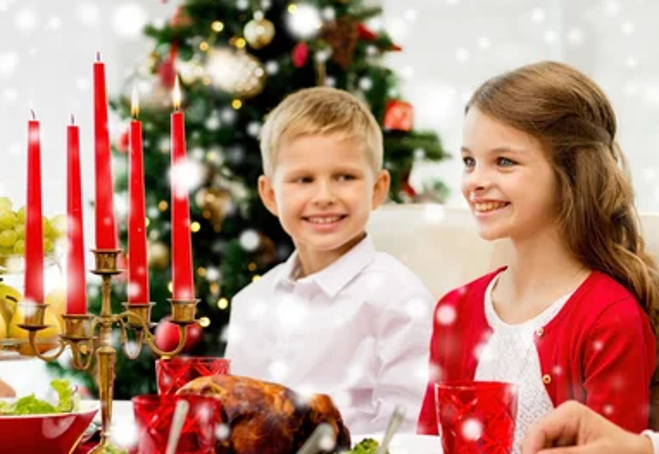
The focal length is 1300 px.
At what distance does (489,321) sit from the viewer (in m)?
2.51

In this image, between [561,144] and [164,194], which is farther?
[164,194]

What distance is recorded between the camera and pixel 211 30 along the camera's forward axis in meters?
4.20

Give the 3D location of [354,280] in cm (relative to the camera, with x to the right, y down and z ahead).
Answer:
(6, 12, 294)

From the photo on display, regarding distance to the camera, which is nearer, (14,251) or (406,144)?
(14,251)

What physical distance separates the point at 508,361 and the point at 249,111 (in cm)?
193

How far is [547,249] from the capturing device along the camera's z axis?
2472 mm

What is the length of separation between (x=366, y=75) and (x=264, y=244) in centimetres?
65

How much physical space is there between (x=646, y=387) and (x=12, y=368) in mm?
2694

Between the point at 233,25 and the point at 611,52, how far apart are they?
1.47m

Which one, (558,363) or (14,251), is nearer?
(14,251)

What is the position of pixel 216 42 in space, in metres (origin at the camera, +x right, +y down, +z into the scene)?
(-0.36, -0.59, 4.20)

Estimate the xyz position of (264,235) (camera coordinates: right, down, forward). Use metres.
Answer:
(-0.21, 0.03, 4.21)

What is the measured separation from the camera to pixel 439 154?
4351mm

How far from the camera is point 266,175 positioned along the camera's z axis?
3.17 metres

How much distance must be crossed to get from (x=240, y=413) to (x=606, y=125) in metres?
1.29

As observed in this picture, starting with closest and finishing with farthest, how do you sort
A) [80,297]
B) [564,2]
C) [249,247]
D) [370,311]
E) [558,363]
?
1. [80,297]
2. [558,363]
3. [370,311]
4. [249,247]
5. [564,2]

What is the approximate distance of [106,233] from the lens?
1.67 metres

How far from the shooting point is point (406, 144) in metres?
4.27

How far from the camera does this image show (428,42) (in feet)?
17.4

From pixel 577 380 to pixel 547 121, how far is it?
0.49 meters

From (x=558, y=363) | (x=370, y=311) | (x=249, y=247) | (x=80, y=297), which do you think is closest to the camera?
(x=80, y=297)

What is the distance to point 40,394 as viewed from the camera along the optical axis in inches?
179
